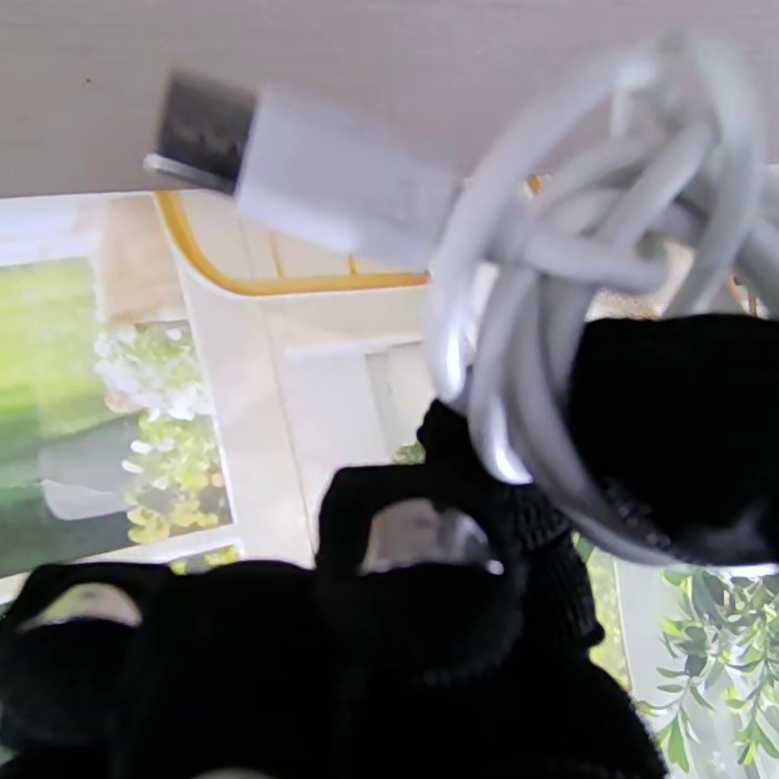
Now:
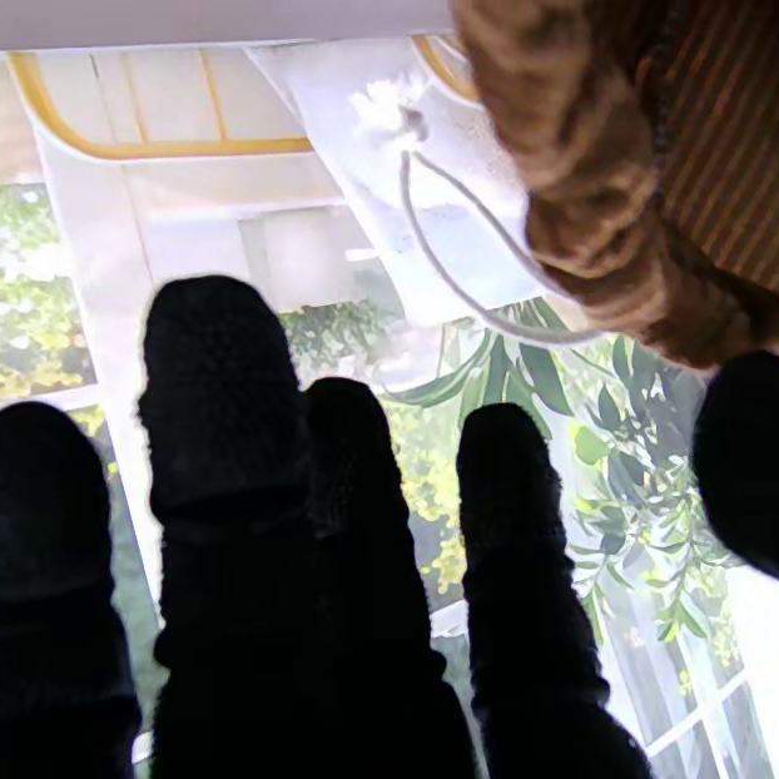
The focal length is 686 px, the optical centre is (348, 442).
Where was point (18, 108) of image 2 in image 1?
[162, 244]
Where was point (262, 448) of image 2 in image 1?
moved
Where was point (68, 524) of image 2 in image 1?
on the gripper
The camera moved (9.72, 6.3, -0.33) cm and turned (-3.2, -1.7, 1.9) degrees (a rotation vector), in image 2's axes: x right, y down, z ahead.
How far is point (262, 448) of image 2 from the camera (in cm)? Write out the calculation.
Match in image 1: it moved, so can't triangulate
Depth by eye ≈ 7.5 cm
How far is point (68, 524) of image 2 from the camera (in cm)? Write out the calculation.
Match in image 1: it moves with the camera, so can't triangulate
Depth by eye ≈ 8.4 cm
